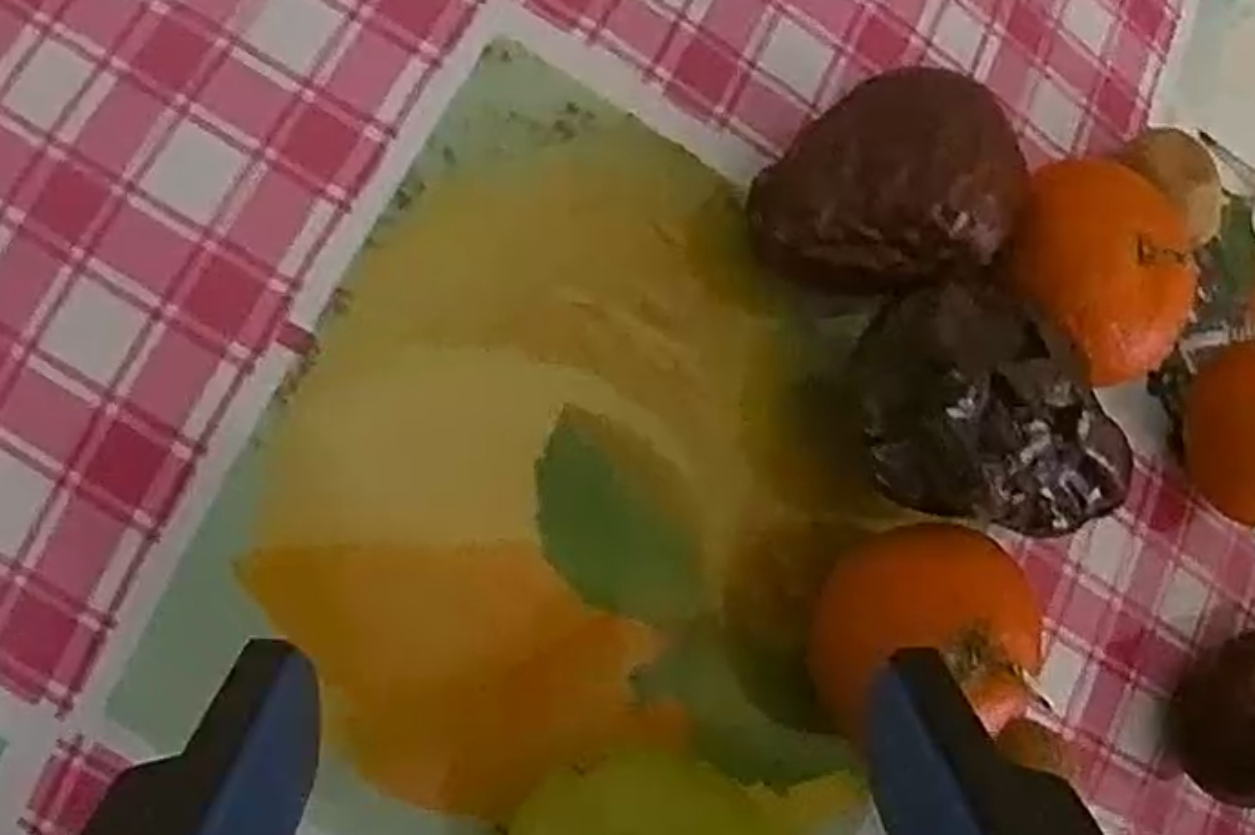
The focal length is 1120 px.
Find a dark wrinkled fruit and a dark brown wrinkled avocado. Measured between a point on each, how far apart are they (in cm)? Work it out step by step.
Dark wrinkled fruit: pixel (901, 182), depth ≈ 15.6 cm
Dark brown wrinkled avocado: pixel (1254, 716), depth ≈ 16.9 cm
Difference across the image ≈ 11.8 cm
Depth difference = 16.9 - 15.6 = 1.3 cm
Straight-line distance = sqrt(difference across the image^2 + depth difference^2) = sqrt(11.8^2 + 1.3^2) = 11.9 cm
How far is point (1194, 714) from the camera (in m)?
0.18
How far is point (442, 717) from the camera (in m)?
0.15
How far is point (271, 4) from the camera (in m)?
0.16
